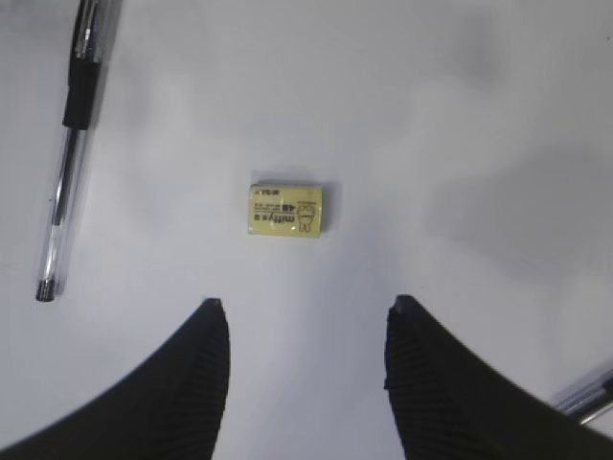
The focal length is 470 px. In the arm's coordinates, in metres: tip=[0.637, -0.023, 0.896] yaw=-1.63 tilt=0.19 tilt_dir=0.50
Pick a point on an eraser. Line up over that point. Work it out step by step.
Eraser: pixel (285, 210)
Where the gripper would land: (320, 219)
Gap right in the image ≈ -0.015 m
Gap up in the image ≈ 0.004 m
Image right, in the arm's axes = (cos(yaw), sin(yaw)) = (cos(-1.63), sin(-1.63)) = (-0.059, -0.998)
Image up, in the arm's axes = (-sin(yaw), cos(yaw)) = (0.998, -0.059)
Move = gap right * image right + gap up * image up = -0.015 * (-0.059, -0.998) + 0.004 * (0.998, -0.059) = (0.005, 0.015) m
Target = tip + move = (0.637, -0.023) + (0.005, 0.015) = (0.642, -0.008) m
Length of the move = sqrt(0.005^2 + 0.015^2) = 0.016 m
Lined up before the move (within 0.02 m)? 0.016 < 0.02, so yes
